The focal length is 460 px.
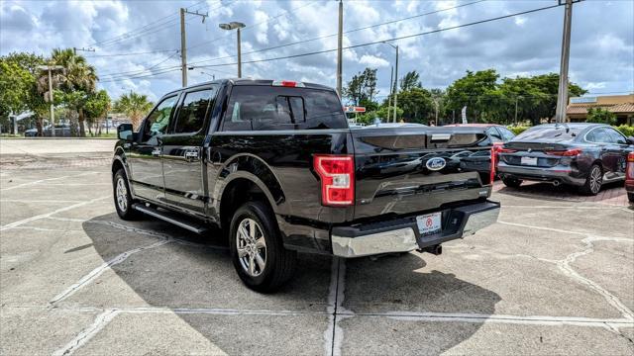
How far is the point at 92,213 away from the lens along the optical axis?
7.49 meters

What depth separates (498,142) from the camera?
36.9 ft

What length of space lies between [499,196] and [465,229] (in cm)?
609

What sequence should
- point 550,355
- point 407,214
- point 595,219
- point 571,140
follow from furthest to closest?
point 571,140
point 595,219
point 407,214
point 550,355

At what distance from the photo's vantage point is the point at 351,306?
12.1ft

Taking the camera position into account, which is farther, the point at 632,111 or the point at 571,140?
the point at 632,111

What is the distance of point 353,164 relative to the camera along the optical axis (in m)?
3.05

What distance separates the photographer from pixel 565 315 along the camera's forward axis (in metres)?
3.51

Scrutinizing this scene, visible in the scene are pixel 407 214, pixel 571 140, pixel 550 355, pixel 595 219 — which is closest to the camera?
pixel 550 355

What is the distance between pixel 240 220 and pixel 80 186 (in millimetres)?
8418

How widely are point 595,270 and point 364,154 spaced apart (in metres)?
3.08

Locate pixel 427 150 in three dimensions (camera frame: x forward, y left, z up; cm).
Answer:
(350, -85, 21)

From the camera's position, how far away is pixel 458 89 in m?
77.9

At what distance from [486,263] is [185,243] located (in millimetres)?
3479

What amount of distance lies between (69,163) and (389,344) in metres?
16.8

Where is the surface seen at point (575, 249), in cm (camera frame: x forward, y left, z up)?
(533, -301, -84)

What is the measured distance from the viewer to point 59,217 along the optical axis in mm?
7156

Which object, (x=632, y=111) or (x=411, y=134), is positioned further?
(x=632, y=111)

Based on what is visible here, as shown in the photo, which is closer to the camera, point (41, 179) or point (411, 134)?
point (411, 134)

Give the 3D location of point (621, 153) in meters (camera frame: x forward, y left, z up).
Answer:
(9.86, -6.58, 0.52)

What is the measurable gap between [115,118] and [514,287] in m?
82.8

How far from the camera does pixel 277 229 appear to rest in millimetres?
3611

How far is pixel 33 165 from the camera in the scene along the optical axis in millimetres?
15703
